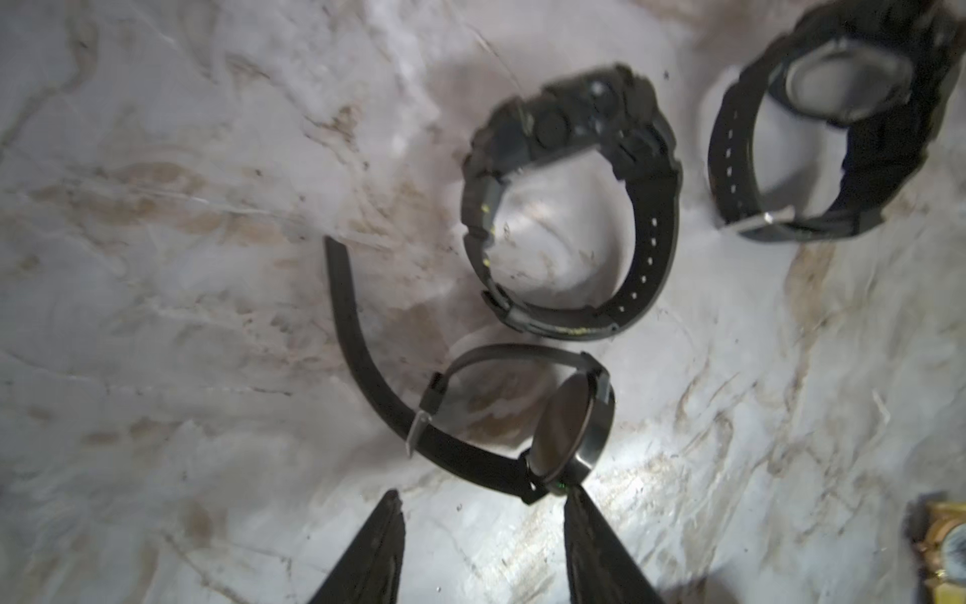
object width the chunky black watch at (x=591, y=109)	7.4 cm
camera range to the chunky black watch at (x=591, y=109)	8.7 cm
